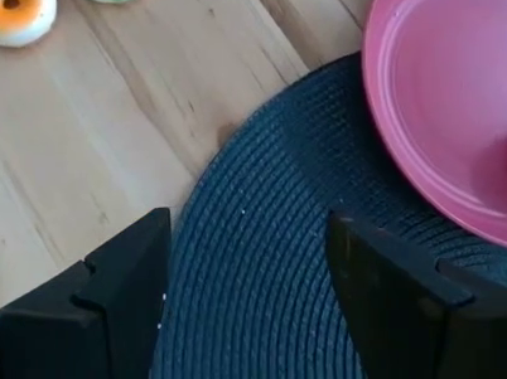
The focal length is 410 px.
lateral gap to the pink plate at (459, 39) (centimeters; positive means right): +14.7
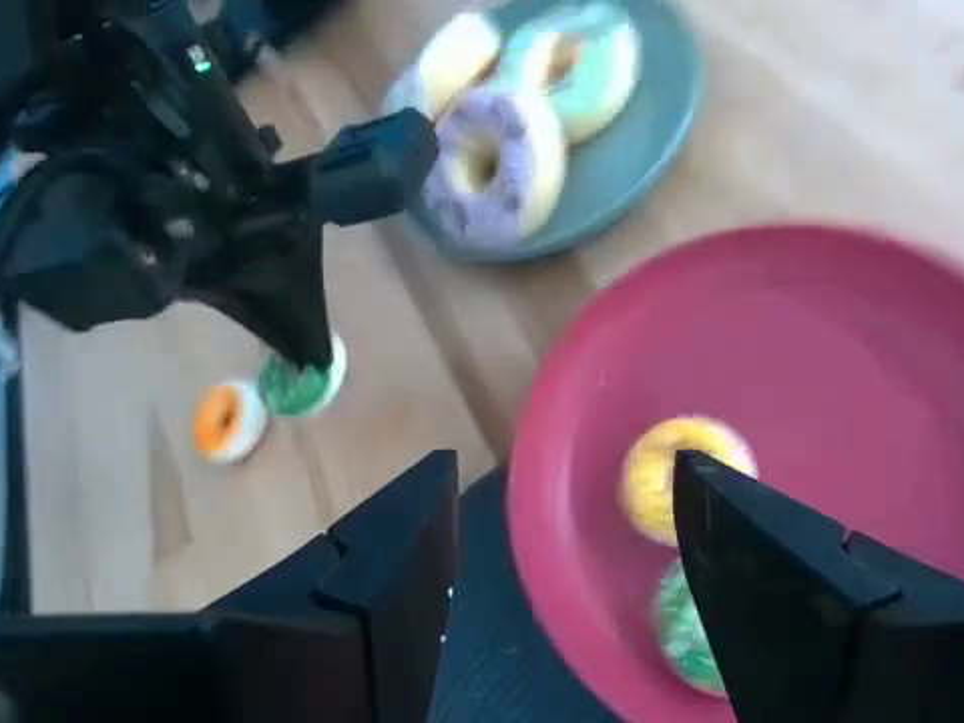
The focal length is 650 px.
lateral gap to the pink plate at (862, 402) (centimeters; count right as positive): +12.3
